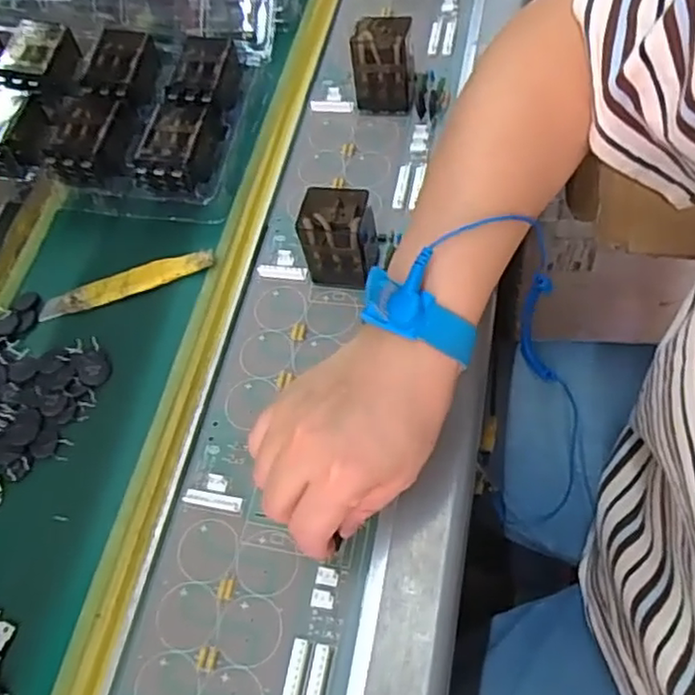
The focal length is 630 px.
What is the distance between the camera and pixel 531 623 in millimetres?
488

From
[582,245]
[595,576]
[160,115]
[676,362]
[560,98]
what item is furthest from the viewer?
[582,245]

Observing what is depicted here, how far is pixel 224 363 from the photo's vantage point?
0.428m

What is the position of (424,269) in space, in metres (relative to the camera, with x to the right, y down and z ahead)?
(0.036, -0.036, 0.294)

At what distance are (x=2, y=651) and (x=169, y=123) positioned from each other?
0.361 m

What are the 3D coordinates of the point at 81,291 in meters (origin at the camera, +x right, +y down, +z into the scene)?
(-0.194, -0.041, 0.462)

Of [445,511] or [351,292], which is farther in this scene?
[351,292]

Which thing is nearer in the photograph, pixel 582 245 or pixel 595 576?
pixel 595 576

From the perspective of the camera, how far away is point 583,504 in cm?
49.6

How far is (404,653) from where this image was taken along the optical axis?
31.7 centimetres

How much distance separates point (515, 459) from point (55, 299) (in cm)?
38.8

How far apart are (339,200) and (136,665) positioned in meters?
0.297

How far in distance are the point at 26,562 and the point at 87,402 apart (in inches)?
4.03

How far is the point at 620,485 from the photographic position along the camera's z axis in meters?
0.392

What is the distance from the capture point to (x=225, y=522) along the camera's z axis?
37.4cm

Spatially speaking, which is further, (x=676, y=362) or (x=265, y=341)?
(x=265, y=341)

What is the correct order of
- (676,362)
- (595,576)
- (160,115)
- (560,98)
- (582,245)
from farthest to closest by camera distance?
(582,245)
(160,115)
(595,576)
(560,98)
(676,362)

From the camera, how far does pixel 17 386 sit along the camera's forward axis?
434 mm

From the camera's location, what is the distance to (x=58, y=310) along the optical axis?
462 mm

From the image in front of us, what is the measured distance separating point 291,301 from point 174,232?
0.107 metres

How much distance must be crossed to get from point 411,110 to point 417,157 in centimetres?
4.4

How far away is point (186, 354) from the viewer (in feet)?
1.377

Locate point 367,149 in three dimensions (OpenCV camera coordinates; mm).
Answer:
(15, -155, 496)
